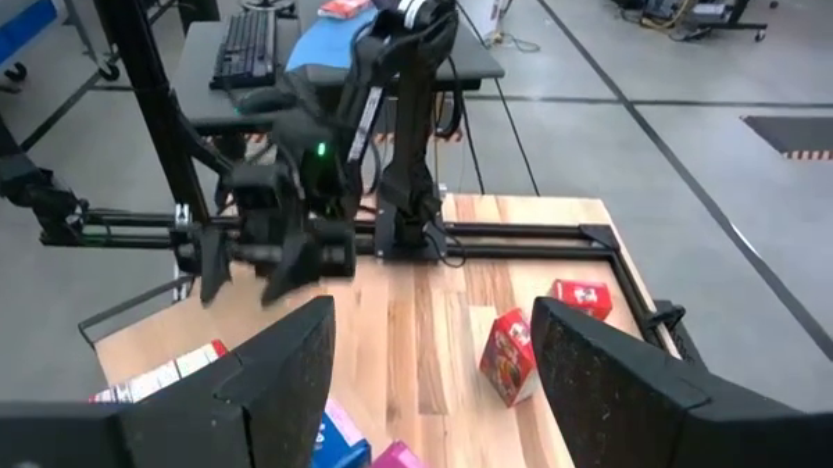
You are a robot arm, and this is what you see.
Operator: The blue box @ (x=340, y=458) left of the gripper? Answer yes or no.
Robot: yes
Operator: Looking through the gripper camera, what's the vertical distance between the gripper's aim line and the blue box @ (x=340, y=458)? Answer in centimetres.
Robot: down 18.3
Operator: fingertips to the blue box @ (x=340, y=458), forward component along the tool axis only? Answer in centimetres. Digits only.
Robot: 13.1
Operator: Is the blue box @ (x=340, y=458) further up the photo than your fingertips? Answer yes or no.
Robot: no
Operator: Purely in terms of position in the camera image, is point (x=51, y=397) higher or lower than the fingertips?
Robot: lower
